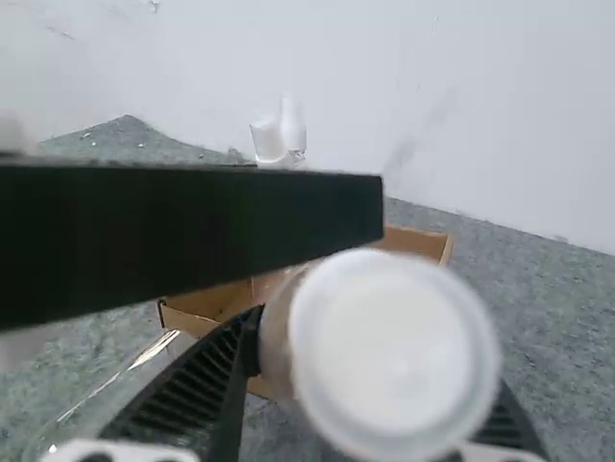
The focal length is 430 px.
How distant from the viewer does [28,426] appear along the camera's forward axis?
0.243 metres

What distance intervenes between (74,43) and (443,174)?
2.023 feet

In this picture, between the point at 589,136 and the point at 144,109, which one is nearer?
the point at 589,136

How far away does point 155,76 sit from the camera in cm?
63.1

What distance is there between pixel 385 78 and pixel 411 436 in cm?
43.2

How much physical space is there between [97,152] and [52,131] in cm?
32.5

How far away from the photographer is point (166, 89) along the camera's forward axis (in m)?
0.630

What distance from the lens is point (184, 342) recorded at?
269 mm

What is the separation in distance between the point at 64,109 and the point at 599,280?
0.849 m

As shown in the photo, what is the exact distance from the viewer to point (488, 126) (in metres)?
0.421

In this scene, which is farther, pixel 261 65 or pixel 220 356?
pixel 261 65

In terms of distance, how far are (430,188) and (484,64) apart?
0.442 ft

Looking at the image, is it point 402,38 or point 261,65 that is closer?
point 402,38

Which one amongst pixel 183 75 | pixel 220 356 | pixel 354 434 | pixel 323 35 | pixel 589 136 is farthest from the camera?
pixel 183 75

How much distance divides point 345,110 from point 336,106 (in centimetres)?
1.2

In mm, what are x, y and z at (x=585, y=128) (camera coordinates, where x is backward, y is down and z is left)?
(-378, -90, -234)

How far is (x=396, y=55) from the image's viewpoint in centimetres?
44.0

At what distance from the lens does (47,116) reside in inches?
32.44

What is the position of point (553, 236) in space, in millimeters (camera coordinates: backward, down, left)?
(-432, 4, -234)

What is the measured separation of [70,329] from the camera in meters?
0.308

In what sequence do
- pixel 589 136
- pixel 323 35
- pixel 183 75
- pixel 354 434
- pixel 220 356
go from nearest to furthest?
1. pixel 354 434
2. pixel 220 356
3. pixel 589 136
4. pixel 323 35
5. pixel 183 75

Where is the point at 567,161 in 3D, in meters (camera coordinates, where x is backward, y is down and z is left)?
(-0.397, -0.064, -0.229)

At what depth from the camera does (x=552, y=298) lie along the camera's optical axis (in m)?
0.351
